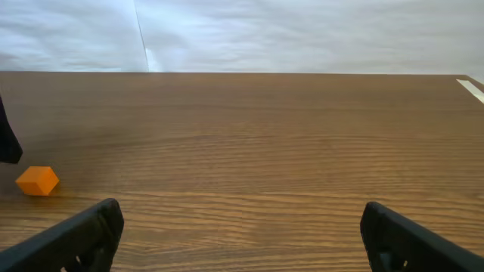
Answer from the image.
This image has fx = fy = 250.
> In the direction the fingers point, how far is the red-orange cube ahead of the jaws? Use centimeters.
About 16 cm
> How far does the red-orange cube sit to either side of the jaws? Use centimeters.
Left: 25 cm
